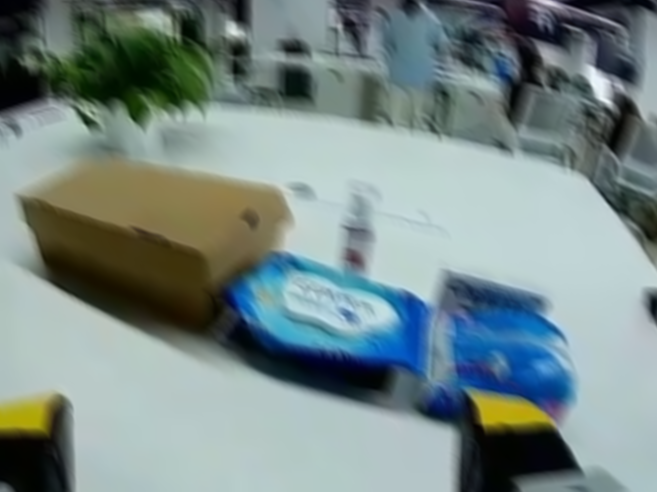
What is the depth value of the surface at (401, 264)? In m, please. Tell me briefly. About 0.486 m.
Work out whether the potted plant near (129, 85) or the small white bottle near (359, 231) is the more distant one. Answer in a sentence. The potted plant is further away.
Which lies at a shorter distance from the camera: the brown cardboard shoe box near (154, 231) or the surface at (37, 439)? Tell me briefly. The surface at (37, 439), by the look of it.
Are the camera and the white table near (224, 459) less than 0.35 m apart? Yes.
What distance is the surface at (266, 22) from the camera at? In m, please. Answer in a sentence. I'd say 5.046 m.
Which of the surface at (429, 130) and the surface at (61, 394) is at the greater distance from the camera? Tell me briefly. Probably the surface at (429, 130).
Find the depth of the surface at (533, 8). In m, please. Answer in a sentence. I'd say 2.358 m.
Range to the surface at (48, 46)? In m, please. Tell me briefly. 4.517 m from the camera.
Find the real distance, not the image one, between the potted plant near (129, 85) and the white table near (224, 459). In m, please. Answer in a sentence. I get 0.722 m.
